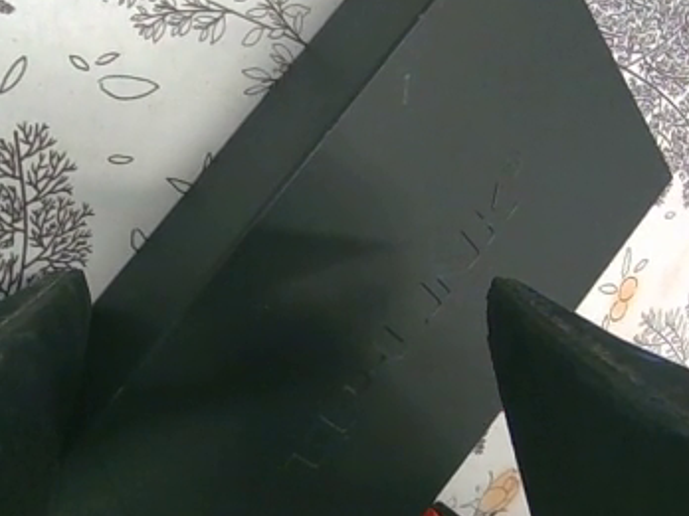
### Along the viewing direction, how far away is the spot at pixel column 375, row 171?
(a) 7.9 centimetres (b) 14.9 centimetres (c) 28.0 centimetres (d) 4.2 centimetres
b

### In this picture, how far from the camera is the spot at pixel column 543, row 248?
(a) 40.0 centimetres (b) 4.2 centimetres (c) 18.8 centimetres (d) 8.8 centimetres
c

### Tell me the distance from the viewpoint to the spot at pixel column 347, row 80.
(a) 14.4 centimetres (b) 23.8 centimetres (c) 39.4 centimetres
a

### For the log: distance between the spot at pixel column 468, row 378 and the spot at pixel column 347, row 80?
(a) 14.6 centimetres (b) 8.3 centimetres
b

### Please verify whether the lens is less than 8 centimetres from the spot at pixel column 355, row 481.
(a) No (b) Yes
a

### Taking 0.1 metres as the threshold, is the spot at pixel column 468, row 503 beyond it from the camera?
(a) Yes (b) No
a

